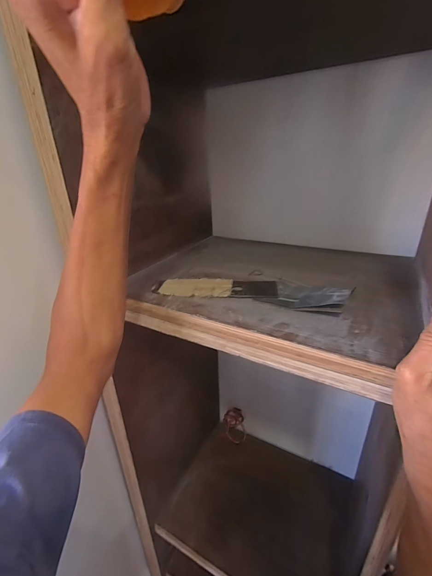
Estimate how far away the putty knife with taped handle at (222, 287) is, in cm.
39.7
